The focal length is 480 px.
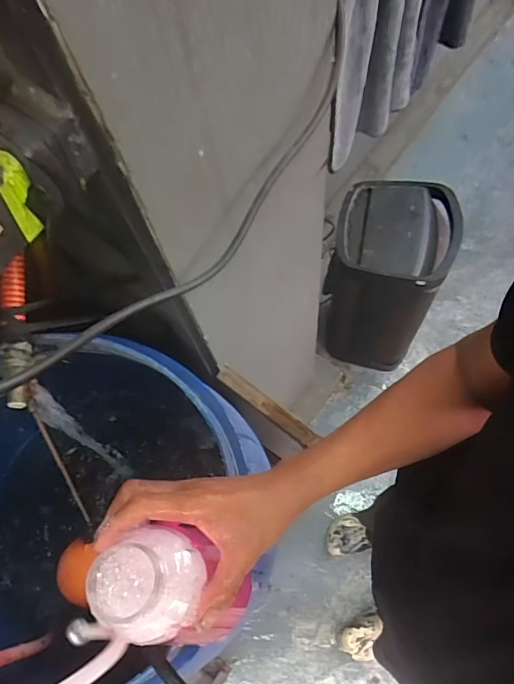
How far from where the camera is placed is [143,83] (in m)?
0.395

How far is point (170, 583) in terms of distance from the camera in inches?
12.64

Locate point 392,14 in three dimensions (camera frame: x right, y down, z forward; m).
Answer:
(0.212, -0.474, 0.804)

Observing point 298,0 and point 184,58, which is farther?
point 298,0

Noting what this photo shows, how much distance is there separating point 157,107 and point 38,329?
281mm

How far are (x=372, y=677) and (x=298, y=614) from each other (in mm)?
296

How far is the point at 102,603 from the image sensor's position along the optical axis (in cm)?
31.4

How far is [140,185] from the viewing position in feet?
1.458

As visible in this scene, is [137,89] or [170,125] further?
[170,125]

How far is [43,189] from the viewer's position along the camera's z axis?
0.373 metres

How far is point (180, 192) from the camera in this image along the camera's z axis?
49.8 centimetres

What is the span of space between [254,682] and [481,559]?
1.360 m

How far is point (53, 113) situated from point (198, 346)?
0.386 m

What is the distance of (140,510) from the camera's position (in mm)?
345

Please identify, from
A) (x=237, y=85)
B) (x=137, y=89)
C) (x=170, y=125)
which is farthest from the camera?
(x=237, y=85)

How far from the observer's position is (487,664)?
0.811ft

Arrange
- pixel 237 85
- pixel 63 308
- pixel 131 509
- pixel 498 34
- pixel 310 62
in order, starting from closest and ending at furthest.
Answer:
pixel 131 509 → pixel 237 85 → pixel 310 62 → pixel 63 308 → pixel 498 34

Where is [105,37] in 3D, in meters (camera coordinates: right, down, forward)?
(-0.090, -0.180, 0.352)

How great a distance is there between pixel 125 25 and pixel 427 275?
884 millimetres

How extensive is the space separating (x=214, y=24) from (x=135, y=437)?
26.26 inches

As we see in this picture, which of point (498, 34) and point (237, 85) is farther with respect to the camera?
point (498, 34)

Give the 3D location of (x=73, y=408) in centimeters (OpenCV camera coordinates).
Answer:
(-32.7, 13.5, 89.8)

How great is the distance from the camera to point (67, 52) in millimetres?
341
